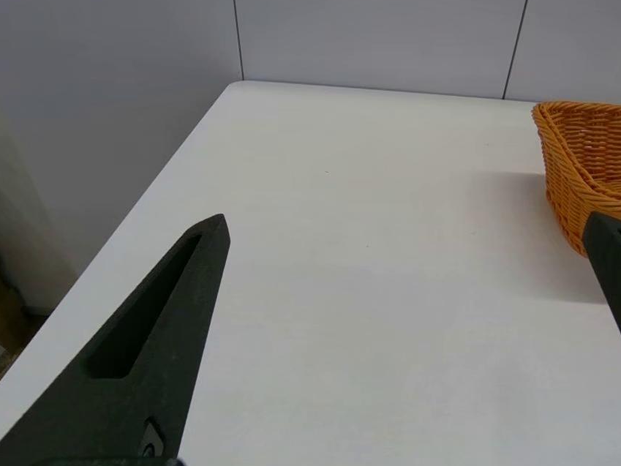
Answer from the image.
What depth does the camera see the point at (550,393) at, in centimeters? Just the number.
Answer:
30.3
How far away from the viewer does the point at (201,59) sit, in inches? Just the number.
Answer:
29.0
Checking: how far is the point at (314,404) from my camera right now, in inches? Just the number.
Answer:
12.1
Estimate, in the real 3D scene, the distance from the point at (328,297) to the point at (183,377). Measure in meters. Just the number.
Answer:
0.292
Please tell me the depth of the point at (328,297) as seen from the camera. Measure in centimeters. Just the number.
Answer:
38.2
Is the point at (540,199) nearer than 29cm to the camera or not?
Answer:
No
